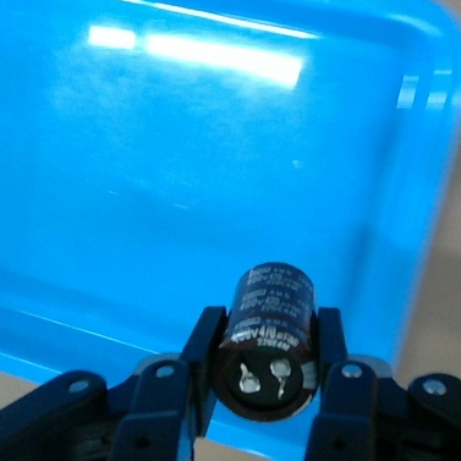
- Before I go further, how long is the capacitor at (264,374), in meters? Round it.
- ~0.05 m
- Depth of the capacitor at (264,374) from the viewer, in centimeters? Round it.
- ~12 cm
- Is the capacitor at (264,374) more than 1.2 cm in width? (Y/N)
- Y
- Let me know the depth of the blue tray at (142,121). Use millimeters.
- ~283 mm
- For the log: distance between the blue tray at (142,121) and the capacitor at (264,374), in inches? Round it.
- ~8 in
